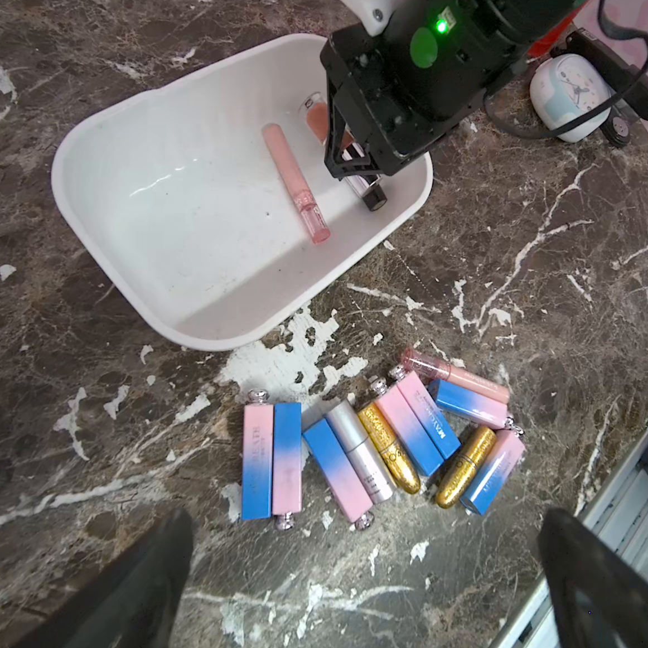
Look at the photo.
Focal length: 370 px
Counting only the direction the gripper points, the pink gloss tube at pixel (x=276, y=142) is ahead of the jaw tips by 288 mm.
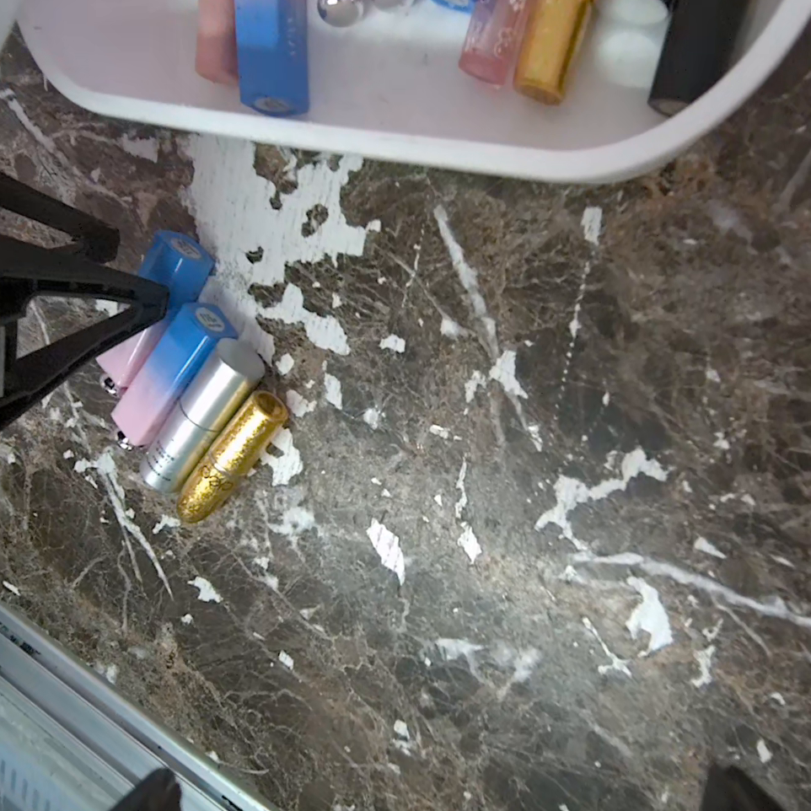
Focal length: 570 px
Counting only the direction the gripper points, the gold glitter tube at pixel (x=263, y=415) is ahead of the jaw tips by 154 mm.
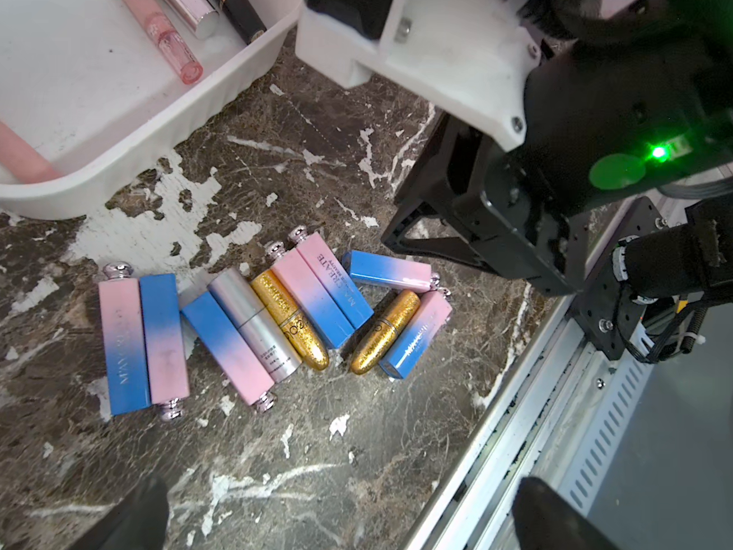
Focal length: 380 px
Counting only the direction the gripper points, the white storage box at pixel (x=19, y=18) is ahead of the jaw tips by 215 mm.
